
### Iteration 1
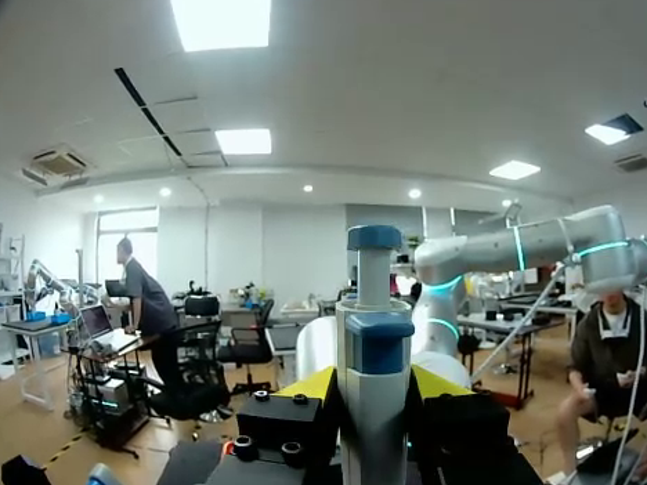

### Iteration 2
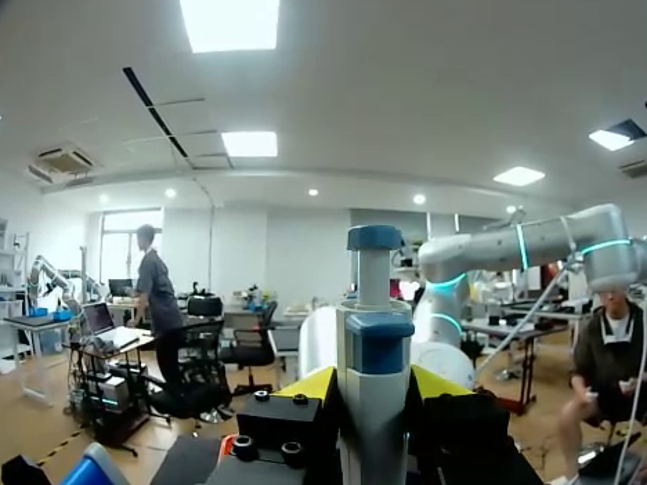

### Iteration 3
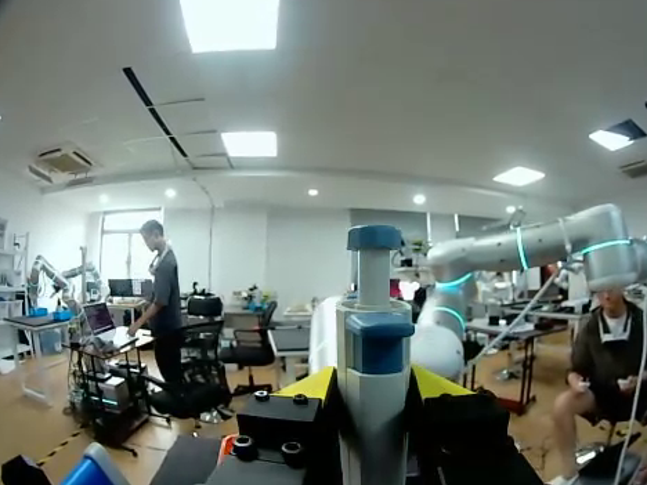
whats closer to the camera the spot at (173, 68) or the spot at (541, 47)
the spot at (541, 47)
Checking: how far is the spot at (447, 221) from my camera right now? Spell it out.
nineteen feet
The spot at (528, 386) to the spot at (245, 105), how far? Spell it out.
eleven feet
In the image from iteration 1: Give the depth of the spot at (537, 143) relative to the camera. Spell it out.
nine feet
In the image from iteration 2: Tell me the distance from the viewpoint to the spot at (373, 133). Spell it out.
ten feet
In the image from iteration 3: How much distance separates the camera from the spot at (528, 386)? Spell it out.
six feet
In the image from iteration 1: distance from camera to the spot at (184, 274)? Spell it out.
sixteen feet
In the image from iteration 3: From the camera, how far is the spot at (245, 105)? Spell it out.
eight feet
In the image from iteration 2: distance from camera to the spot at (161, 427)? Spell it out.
six feet
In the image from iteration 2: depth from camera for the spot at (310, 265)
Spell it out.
seventeen feet
